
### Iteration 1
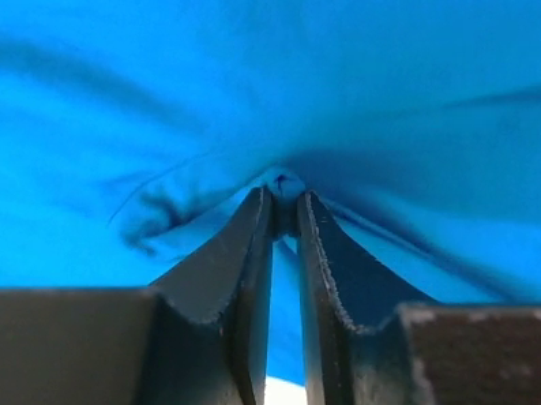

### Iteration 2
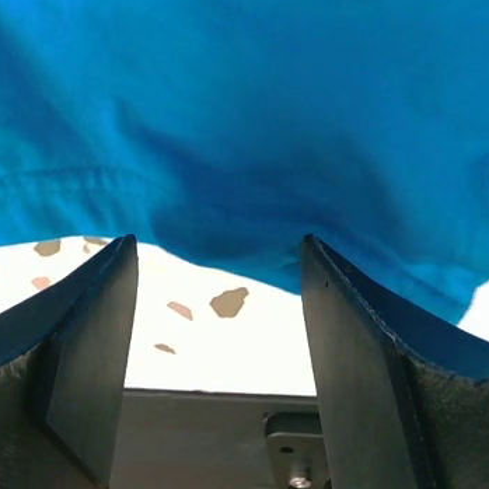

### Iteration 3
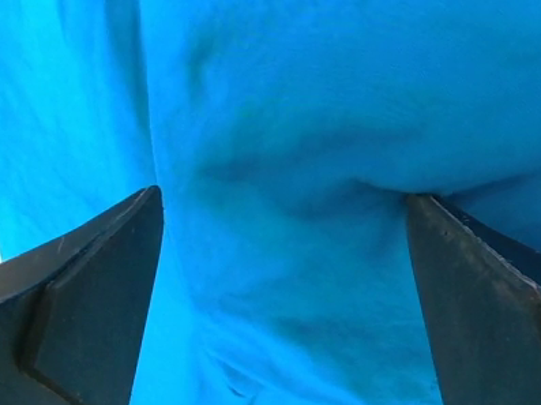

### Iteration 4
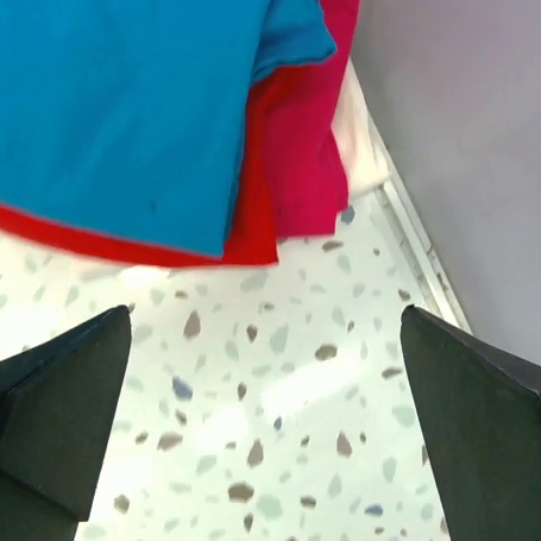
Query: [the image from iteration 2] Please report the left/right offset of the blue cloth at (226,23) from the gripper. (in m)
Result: Right 0.002 metres
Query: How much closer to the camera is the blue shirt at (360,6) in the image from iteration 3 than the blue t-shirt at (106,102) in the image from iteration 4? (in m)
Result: 0.143 metres
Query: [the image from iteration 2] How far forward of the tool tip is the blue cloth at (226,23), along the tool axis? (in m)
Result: Approx. 0.021 metres
